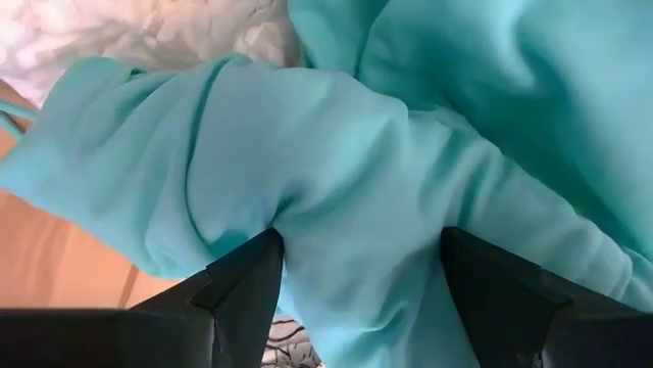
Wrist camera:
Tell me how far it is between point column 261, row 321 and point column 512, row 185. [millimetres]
83 mm
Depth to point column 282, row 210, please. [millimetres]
103 mm
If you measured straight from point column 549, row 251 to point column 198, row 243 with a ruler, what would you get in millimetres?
104 mm
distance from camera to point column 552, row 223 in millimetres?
94 mm
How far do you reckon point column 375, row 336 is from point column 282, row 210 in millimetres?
49 mm
